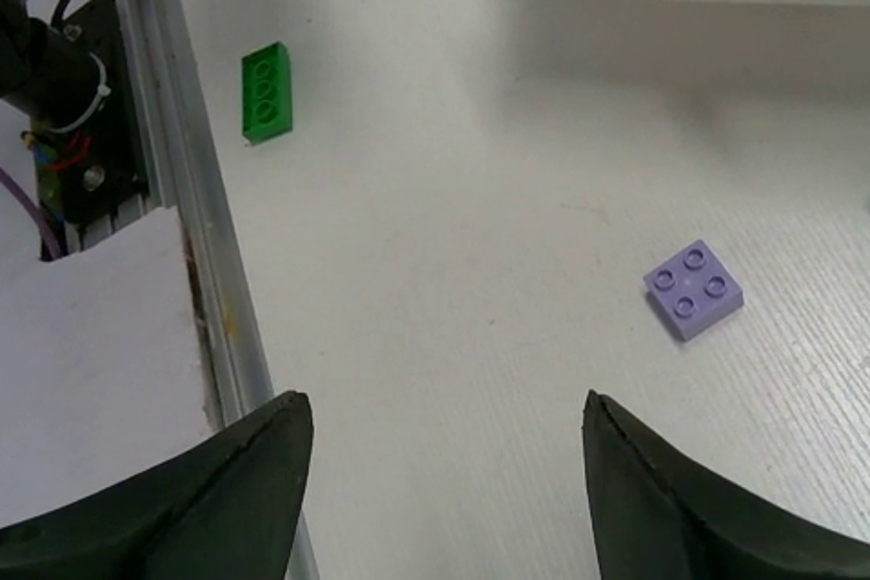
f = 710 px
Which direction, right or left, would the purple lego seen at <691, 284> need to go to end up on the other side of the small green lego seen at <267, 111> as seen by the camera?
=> Left
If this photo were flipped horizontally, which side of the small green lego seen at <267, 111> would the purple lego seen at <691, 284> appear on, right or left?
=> Left
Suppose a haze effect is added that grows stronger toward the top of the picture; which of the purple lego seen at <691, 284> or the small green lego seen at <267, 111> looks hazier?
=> The small green lego
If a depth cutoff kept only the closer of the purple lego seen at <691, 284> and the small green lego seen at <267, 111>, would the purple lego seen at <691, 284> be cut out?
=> No
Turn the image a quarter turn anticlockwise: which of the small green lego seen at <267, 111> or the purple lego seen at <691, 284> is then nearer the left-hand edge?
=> The small green lego
